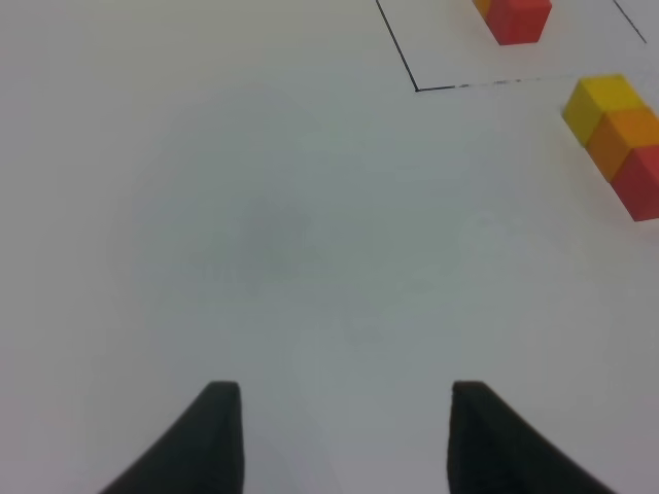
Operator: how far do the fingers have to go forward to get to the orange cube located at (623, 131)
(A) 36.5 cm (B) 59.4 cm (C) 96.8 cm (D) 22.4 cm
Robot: A
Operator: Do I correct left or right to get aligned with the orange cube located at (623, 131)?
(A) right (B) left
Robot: A
